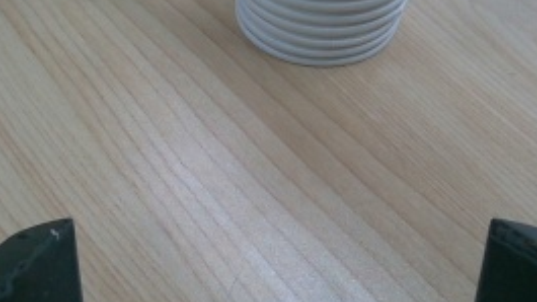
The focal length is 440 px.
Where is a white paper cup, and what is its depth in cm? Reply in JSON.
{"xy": [319, 13], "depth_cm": 15.9}
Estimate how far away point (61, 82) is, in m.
0.18
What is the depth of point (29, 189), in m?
0.15
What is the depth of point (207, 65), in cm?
18.1
